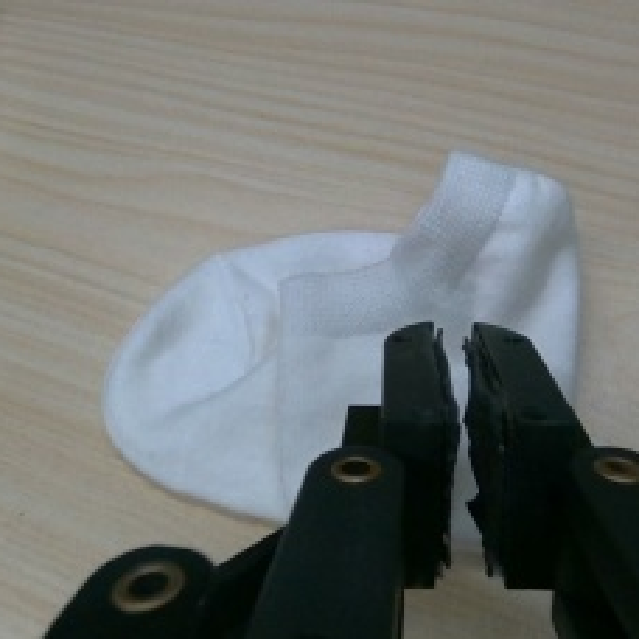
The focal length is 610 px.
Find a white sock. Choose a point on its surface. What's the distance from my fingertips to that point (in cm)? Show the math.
Where the fingertips would meet: at (448, 371), depth ≈ 11.2 cm
White sock: at (250, 357), depth ≈ 14.9 cm
Ahead = object depth - fingertip depth = 14.9 - 11.2 = 3.7 cm
Right of the fingertips ≈ -4.5 cm
Down from the fingertips ≈ -0.1 cm
Total distance = sqrt(ahead^2 + right^2 + down^2) = sqrt(3.7^2 + (-4.5)^2 + (-0.1)^2) = 5.8 cm
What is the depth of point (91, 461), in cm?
14.7
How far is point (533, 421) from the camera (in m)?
0.068
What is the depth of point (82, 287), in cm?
17.3
